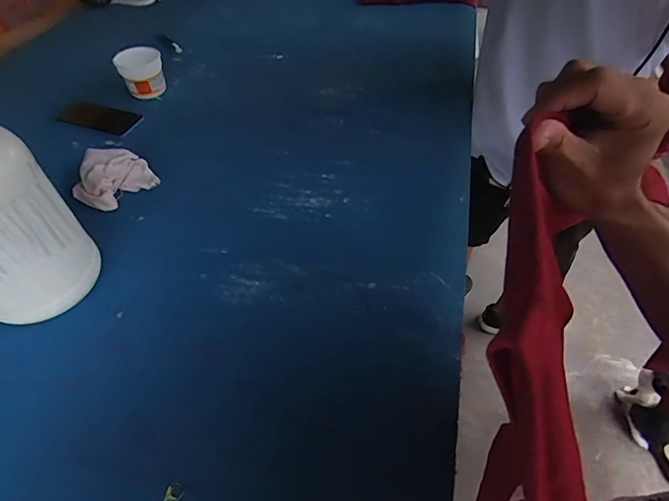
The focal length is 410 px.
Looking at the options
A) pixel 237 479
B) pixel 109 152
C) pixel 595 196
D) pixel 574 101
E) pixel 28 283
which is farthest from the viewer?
pixel 109 152

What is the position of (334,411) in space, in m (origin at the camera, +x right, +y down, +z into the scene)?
(0.000, 0.181, 0.461)

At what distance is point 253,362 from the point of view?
492mm

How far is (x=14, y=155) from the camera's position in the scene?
1.467 ft

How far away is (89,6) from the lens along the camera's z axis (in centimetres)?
115.3

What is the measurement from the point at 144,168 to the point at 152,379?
396 mm

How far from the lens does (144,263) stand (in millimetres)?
599

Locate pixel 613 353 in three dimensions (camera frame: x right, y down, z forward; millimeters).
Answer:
(967, 357, 1417)

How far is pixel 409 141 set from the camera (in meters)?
0.804

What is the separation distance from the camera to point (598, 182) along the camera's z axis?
10.28 inches

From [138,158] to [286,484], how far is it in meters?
0.577

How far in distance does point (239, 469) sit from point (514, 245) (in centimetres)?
38.2

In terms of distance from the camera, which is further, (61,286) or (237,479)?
(61,286)

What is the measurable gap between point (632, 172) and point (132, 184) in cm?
69.5

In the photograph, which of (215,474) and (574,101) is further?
(215,474)

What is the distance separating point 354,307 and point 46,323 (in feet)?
1.336

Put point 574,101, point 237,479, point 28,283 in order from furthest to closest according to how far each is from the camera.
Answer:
point 28,283
point 237,479
point 574,101

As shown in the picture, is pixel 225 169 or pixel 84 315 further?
pixel 225 169

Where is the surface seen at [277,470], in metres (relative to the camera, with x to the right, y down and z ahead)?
(-0.061, 0.234, 0.434)

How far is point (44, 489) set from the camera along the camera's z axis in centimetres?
42.7

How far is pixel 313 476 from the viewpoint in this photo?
43.0 centimetres

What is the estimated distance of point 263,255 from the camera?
61.7 cm

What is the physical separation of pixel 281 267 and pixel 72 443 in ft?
1.056
